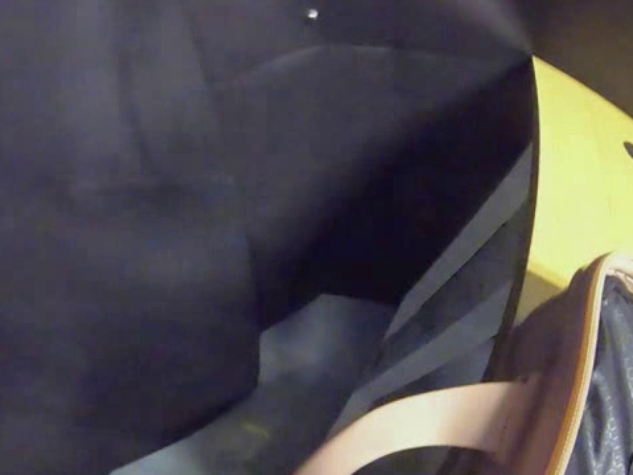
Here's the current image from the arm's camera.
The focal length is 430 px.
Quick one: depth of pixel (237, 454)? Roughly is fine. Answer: 0.78 m
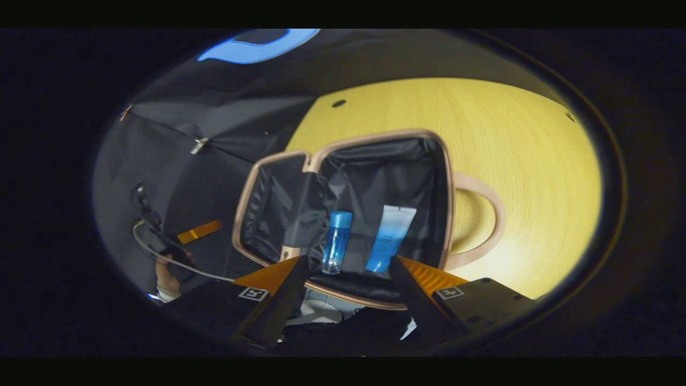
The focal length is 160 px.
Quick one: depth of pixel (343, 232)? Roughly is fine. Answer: 0.28 m
